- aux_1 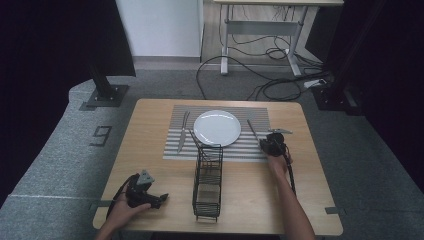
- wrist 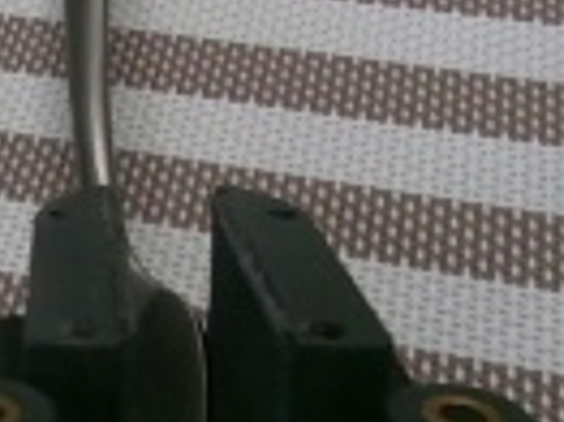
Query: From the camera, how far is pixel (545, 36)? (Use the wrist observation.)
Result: In camera coordinates, pixel (545, 36) has a depth of 14.9 centimetres.
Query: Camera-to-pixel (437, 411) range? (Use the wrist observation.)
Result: The camera's distance to pixel (437, 411) comes out to 7.3 centimetres.
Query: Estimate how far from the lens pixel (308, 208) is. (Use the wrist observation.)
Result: From the lens, pixel (308, 208) is about 13.0 centimetres away.
